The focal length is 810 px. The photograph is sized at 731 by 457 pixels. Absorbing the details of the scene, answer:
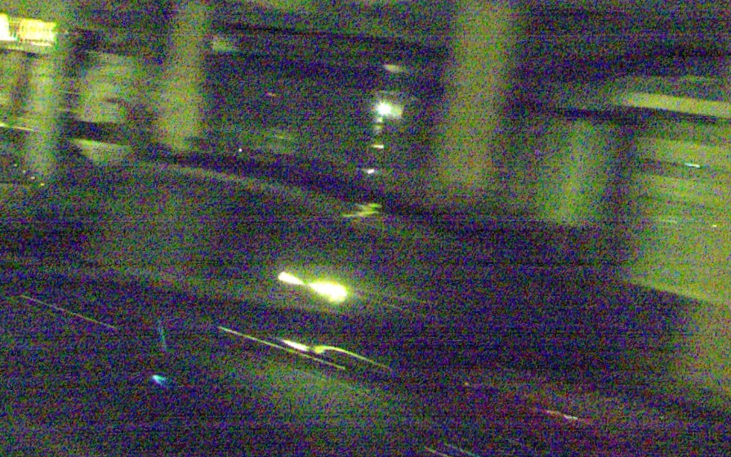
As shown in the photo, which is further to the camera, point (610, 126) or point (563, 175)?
point (563, 175)

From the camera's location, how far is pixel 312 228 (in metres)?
2.39

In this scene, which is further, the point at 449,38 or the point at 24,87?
the point at 24,87

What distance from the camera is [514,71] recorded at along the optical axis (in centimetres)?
1011

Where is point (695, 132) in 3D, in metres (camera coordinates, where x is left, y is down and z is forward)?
(-3.18, -0.89, 7.53)

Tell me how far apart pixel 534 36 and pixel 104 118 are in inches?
276

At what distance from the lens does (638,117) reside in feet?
28.4

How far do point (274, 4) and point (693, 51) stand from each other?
14.3ft

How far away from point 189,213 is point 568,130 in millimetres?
8077

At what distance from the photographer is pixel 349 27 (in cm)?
902

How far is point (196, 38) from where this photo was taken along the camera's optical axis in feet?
28.5

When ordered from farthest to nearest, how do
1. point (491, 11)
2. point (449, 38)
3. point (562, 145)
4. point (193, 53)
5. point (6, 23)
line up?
point (6, 23) > point (562, 145) > point (449, 38) > point (193, 53) > point (491, 11)

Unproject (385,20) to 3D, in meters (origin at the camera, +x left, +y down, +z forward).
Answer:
(-0.23, -2.32, 9.17)

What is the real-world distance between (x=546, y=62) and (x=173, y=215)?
8123mm

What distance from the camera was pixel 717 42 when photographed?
7.16 metres

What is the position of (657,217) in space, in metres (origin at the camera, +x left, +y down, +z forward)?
(-2.87, -0.10, 7.76)

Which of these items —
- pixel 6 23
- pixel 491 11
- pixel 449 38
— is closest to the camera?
pixel 491 11

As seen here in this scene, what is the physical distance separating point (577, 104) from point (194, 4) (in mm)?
4564

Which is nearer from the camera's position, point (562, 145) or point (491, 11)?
point (491, 11)

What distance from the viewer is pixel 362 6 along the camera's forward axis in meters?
8.70

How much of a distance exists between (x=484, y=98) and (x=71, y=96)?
322 inches

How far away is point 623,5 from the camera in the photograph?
605 centimetres

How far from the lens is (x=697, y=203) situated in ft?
24.5
